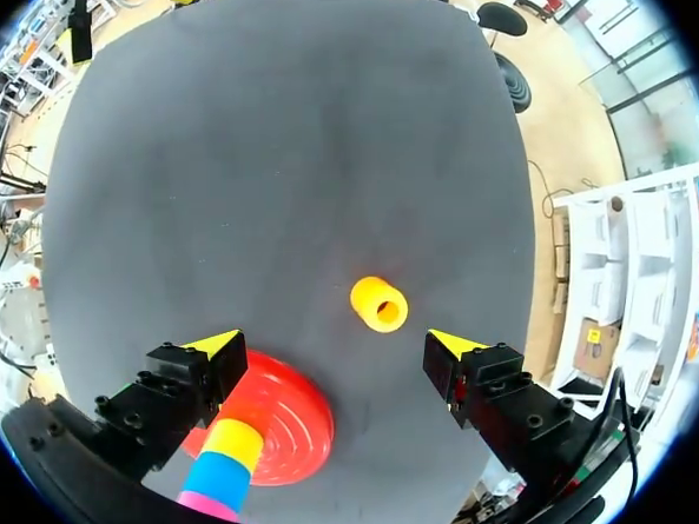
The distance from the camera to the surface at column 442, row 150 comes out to 198 millimeters.
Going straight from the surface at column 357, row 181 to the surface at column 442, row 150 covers 86 millimeters.
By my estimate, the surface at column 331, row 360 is 196 millimeters from the camera.
